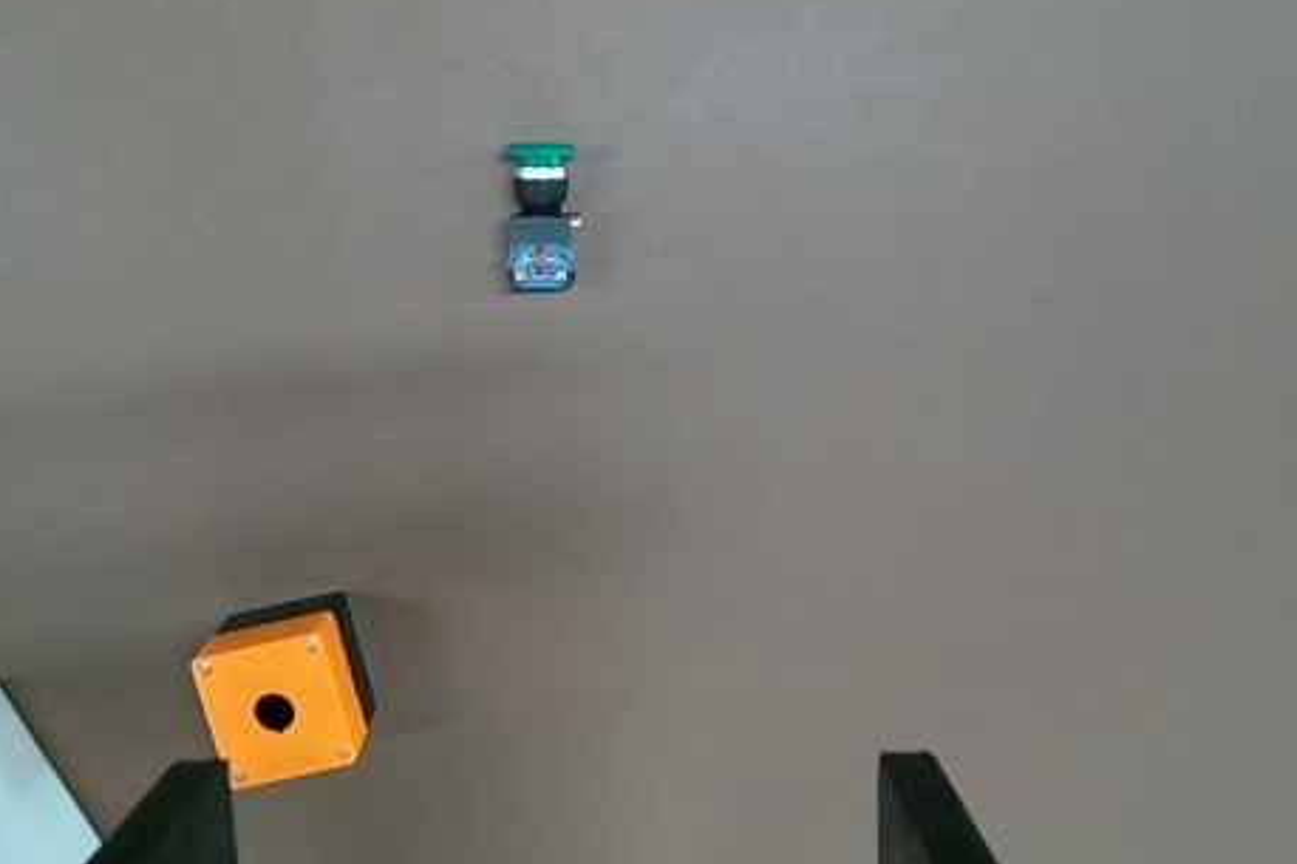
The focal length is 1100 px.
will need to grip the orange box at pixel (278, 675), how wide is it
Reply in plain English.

In reality, the orange box at pixel (278, 675) is 3.5 inches wide.

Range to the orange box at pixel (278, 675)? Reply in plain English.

The orange box at pixel (278, 675) appears at a camera distance of 23.1 inches.

